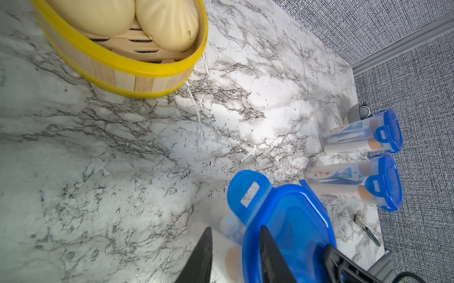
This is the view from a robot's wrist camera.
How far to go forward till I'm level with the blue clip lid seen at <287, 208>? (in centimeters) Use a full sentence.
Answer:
The along-axis distance from the fingertips to the blue clip lid seen at <287, 208> works out to 1.8 cm.
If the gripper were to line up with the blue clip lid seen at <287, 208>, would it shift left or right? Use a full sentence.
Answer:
To center on the blue clip lid seen at <287, 208>, the arm must translate right.
